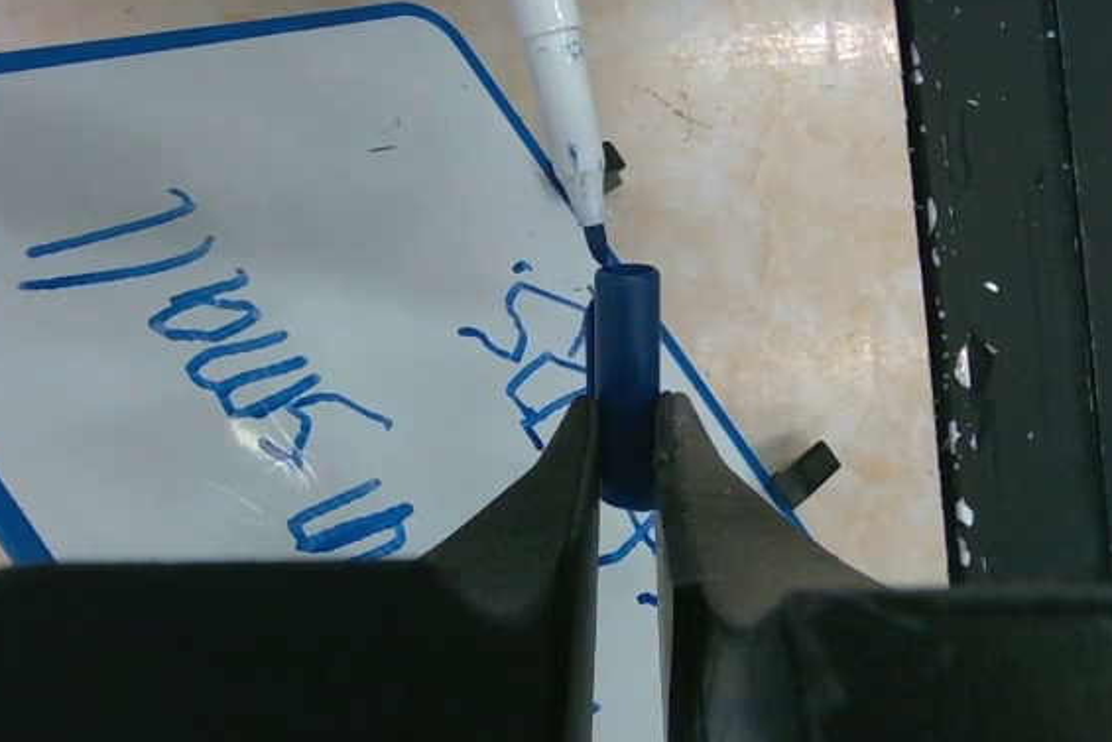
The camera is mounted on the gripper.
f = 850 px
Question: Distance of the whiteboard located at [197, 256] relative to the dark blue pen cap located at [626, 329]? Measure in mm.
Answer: roughly 143 mm

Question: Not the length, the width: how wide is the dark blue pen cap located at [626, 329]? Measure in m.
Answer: roughly 0.011 m

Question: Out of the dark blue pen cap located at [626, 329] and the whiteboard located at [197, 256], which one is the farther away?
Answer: the whiteboard

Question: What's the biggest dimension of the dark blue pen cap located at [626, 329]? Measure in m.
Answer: roughly 0.040 m

